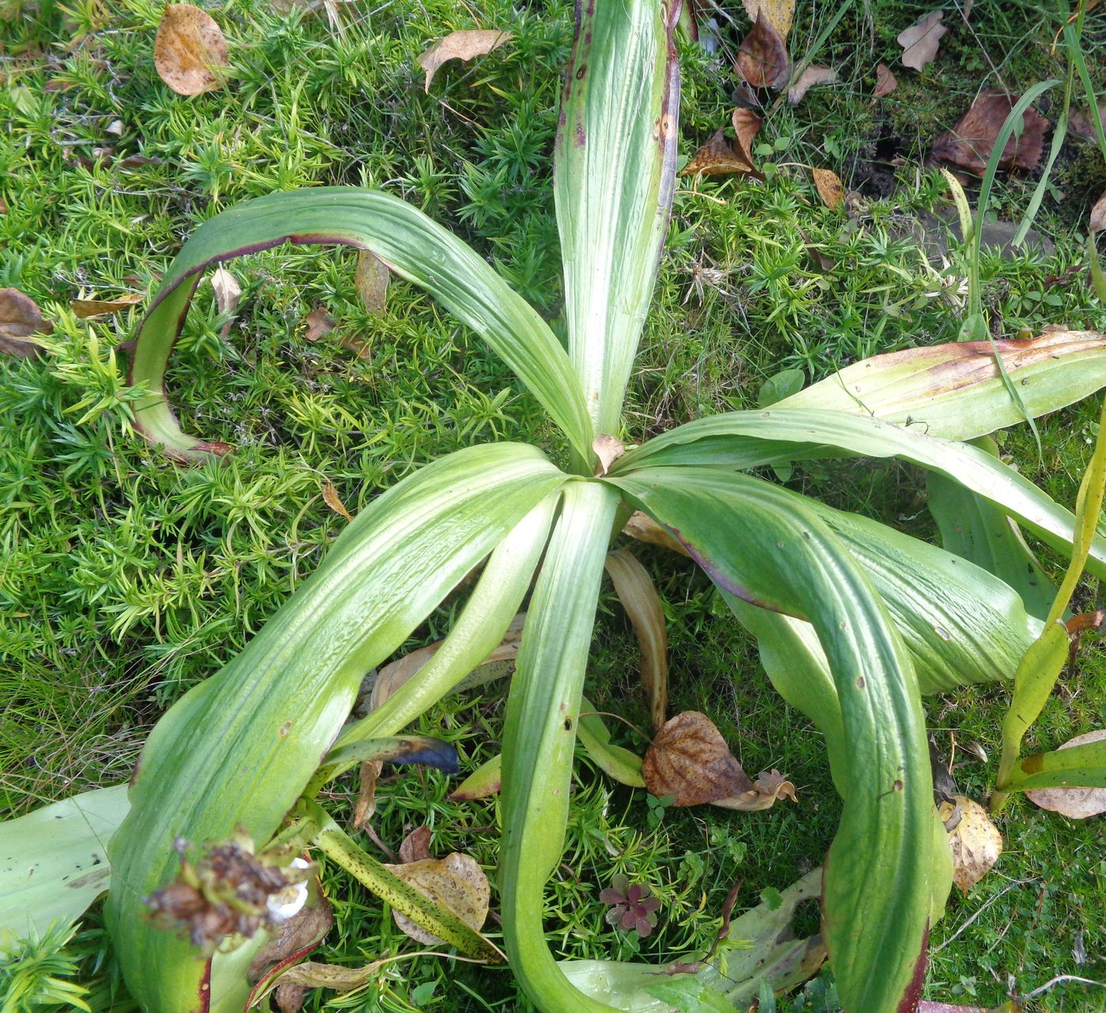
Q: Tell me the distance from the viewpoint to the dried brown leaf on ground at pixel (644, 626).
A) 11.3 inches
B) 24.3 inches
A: B
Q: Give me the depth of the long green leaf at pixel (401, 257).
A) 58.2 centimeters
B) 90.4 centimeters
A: A
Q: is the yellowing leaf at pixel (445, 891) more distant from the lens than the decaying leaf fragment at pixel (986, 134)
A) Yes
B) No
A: B
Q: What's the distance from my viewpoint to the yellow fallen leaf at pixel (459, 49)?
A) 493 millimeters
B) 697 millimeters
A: B
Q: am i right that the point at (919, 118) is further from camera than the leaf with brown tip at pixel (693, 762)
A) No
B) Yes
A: B
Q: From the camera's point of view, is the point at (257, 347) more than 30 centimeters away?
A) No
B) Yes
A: B
